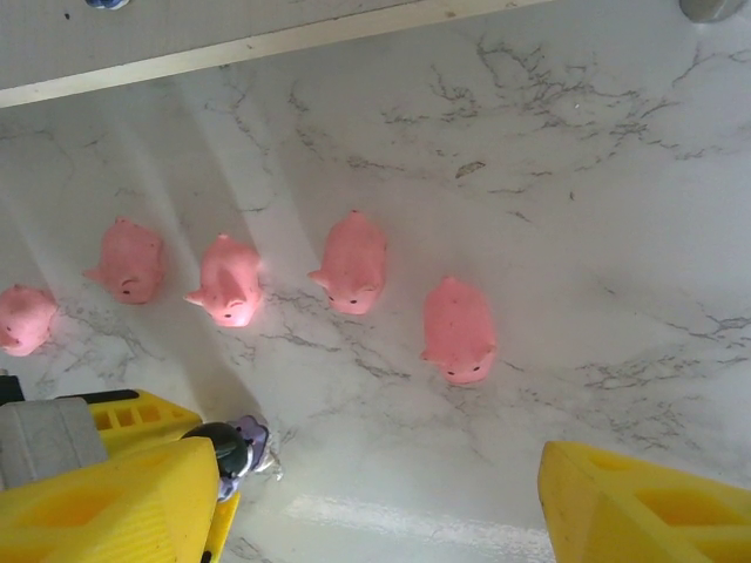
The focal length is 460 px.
> What's the grasp width for the pink pig @ (350, 275)?
3.1 cm
> What's the biggest dimension of the pink pig @ (350, 275)?
4.4 cm
